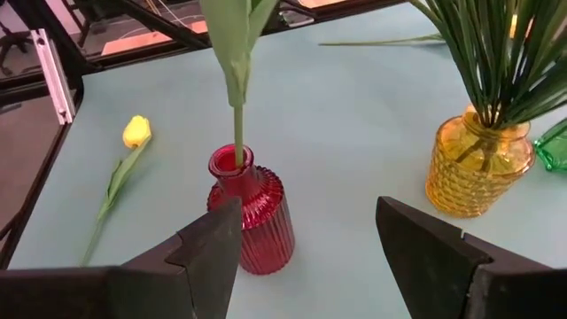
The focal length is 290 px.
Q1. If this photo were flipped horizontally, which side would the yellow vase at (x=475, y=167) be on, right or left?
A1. Left.

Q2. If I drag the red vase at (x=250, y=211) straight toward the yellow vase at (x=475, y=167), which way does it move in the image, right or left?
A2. Right.

